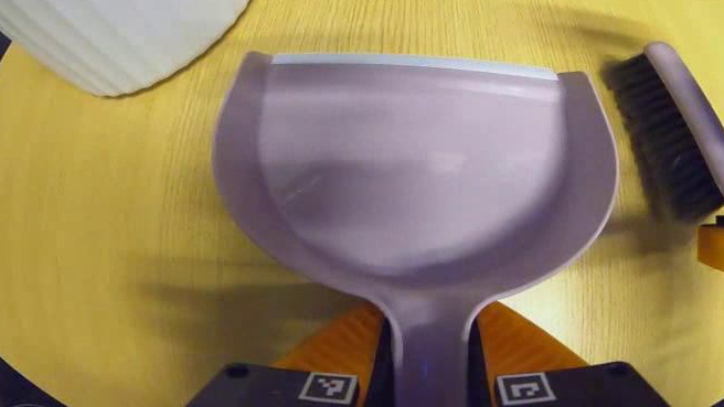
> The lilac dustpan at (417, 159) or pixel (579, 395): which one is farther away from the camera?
lilac dustpan at (417, 159)
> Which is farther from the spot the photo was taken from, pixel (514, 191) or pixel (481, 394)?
pixel (514, 191)
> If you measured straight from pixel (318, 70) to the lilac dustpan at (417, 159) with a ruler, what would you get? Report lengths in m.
0.072
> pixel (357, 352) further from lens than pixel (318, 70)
No
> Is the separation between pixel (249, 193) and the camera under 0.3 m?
Yes
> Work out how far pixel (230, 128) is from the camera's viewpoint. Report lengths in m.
0.154
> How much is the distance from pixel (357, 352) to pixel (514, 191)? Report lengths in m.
0.111
